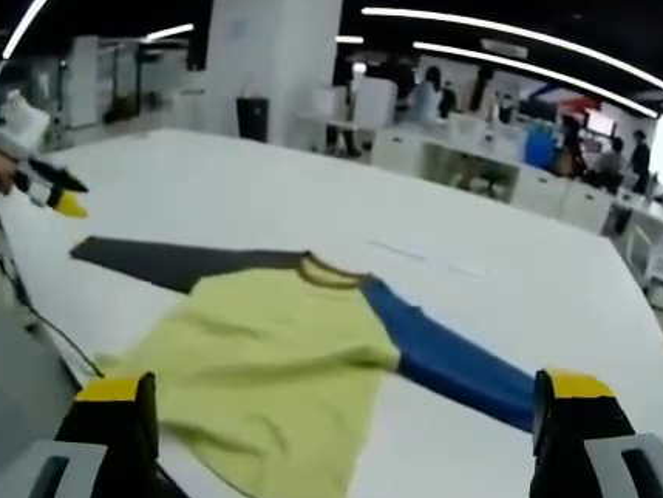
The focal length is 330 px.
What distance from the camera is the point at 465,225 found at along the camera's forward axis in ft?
2.738

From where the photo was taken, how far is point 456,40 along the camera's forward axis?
16.785 feet

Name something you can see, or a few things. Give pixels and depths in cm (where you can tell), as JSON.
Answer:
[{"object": "black sleeve", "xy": [164, 263], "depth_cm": 51.9}, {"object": "white table", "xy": [520, 310], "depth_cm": 50.5}, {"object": "dark cable", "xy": [48, 324]}, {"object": "thin pale strip", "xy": [419, 255], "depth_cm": 65.0}, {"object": "blue sleeve", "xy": [450, 364], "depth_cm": 37.8}]

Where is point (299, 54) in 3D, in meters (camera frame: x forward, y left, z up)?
(2.775, 0.331, 1.877)

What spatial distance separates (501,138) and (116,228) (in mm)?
2489

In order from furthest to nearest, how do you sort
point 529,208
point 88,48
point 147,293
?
point 88,48, point 529,208, point 147,293

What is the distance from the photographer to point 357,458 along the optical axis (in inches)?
10.56

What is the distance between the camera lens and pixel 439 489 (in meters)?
0.236

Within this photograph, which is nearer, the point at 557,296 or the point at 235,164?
the point at 557,296

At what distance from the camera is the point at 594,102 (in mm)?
4646

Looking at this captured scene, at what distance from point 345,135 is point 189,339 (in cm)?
409.9

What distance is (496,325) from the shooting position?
0.466m

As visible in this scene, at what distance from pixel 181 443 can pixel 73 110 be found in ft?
21.380

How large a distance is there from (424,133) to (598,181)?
59.73 inches

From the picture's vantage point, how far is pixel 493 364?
38.6 cm

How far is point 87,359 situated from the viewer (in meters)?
0.309

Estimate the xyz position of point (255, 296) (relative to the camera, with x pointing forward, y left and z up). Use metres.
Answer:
(0.474, 0.112, -0.070)

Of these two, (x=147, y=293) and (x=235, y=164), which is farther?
(x=235, y=164)
